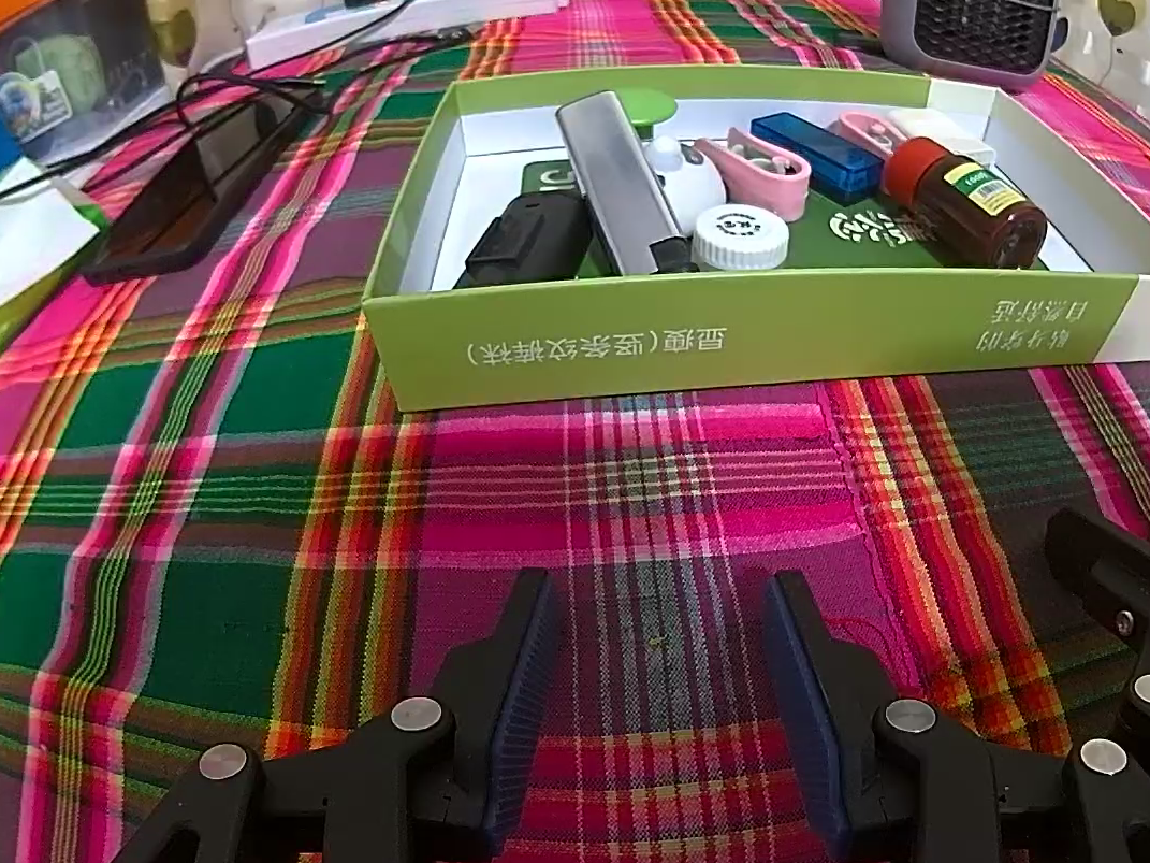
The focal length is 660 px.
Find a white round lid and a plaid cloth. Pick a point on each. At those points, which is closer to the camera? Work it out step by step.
White round lid: at (731, 239), depth ≈ 17.3 cm
Plaid cloth: at (183, 530), depth ≈ 13.3 cm
Comparison: 13.3 < 17.3
Closer: plaid cloth
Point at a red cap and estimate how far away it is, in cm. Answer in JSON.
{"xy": [916, 156], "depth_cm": 20.2}
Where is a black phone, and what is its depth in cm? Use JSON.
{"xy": [194, 195], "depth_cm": 23.4}
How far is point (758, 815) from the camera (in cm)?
9.9
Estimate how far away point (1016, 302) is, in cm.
15.0
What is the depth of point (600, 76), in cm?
23.2
